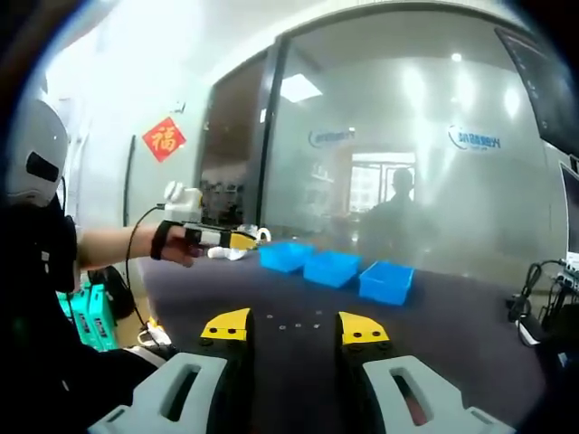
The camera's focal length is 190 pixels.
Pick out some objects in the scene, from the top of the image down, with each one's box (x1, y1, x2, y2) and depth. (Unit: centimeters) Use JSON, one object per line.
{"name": "red diamond paper decoration", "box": [142, 118, 186, 163], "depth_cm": 129.6}
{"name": "blue plastic bin", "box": [259, 242, 315, 273], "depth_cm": 54.2}
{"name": "blue plastic bin", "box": [304, 251, 360, 288], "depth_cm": 45.8}
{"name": "blue plastic bin", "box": [359, 261, 414, 306], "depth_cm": 37.4}

